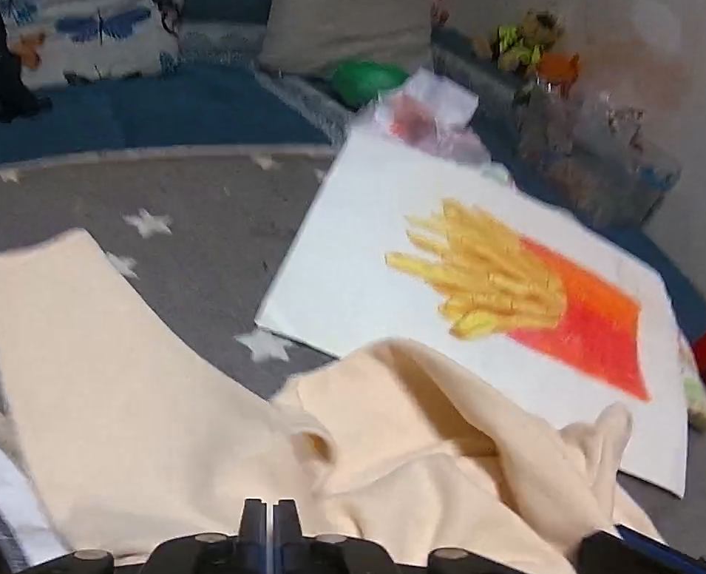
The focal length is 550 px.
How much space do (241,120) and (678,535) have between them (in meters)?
1.257

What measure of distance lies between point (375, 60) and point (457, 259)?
150.9cm

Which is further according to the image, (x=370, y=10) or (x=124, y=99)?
(x=370, y=10)

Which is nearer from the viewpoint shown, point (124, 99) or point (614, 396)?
point (614, 396)

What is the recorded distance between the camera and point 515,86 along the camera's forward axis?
1.599 meters

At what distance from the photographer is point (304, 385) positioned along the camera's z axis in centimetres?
25.1

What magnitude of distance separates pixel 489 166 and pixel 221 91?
1.156 metres

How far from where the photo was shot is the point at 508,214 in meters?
0.398

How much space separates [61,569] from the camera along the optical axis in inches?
2.92

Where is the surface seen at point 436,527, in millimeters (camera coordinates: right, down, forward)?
(33, 86, 188)

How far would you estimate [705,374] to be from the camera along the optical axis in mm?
1071

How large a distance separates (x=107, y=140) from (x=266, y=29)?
782 millimetres

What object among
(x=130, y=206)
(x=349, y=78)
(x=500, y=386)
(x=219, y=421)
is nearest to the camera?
(x=219, y=421)

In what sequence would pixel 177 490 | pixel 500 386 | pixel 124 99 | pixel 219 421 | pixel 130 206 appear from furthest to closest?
pixel 124 99 → pixel 130 206 → pixel 500 386 → pixel 219 421 → pixel 177 490

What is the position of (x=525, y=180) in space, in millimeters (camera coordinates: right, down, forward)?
(470, -295, 1427)

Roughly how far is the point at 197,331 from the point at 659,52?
1.653m

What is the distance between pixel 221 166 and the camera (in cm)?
41.8

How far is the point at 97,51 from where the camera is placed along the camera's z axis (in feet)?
4.266

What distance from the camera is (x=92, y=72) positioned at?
1303 millimetres

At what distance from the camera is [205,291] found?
301 millimetres

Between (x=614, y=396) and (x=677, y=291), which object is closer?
(x=614, y=396)

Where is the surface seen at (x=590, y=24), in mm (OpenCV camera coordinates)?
(790, -870, 1531)

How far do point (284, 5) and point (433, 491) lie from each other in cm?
168.7
